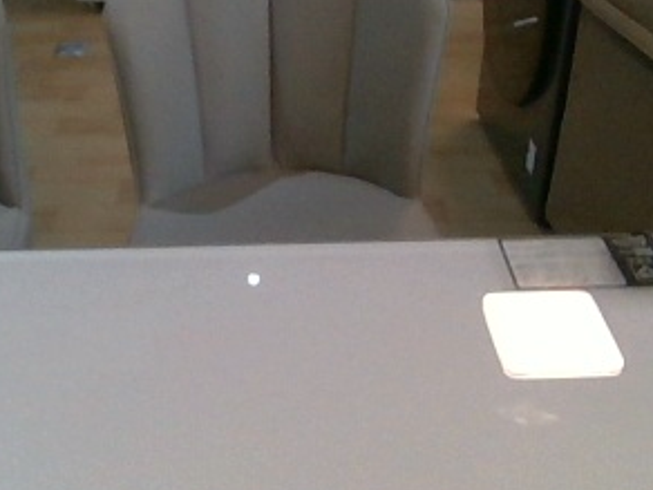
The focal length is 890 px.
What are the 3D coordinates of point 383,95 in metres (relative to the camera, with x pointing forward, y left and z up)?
(1.231, -0.077, 0.206)

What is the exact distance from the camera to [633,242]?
0.807 m

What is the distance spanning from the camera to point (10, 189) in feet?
4.349

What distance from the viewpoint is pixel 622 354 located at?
26.64 inches

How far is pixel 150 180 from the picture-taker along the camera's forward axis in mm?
1261

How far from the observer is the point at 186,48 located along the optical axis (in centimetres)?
120.4

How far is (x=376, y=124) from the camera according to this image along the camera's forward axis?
1.259 m

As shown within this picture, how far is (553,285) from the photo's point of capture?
74.7 centimetres

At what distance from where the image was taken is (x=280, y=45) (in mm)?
1235

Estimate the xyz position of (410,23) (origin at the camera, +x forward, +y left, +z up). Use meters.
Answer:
(1.157, -0.107, 0.285)

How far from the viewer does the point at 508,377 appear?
0.653m

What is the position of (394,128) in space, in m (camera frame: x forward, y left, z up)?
(1.246, -0.093, 0.161)
